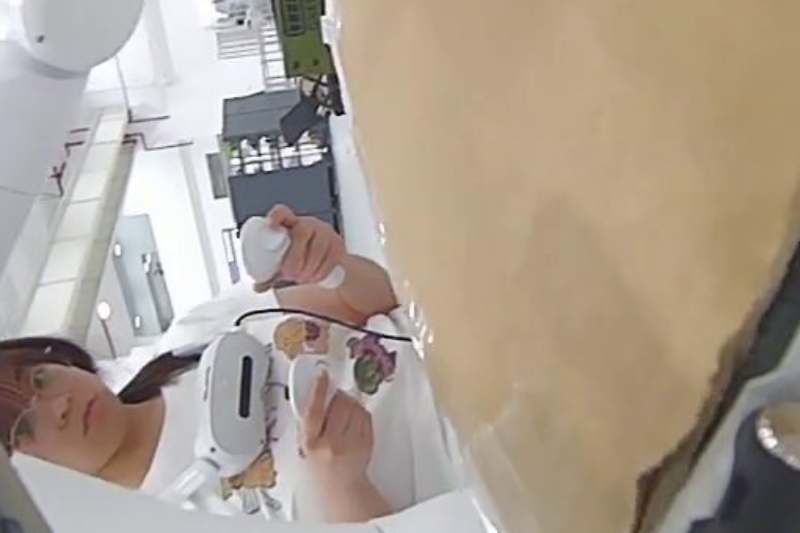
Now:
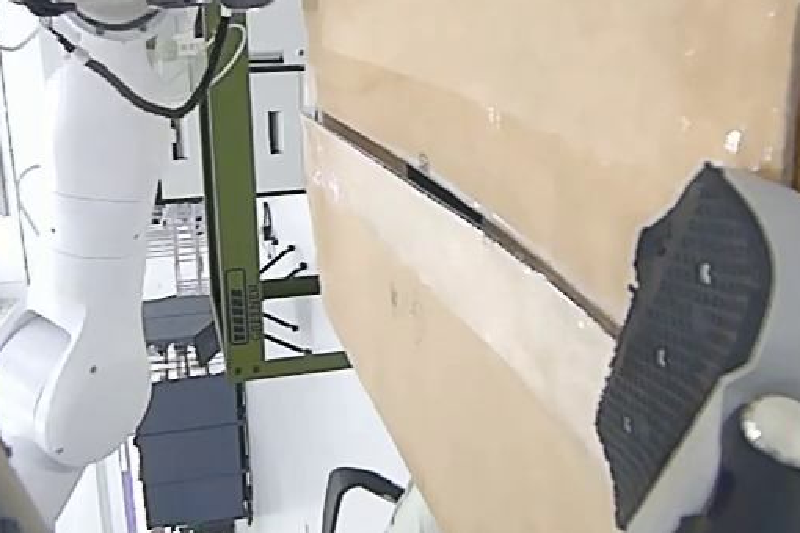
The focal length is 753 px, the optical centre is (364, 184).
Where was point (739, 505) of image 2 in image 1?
on the gripper
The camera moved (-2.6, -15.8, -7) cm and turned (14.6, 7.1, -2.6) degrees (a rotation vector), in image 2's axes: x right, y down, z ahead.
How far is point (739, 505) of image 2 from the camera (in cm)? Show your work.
In image 1: it moves with the camera, so can't triangulate
Estimated depth ~ 6.5 cm
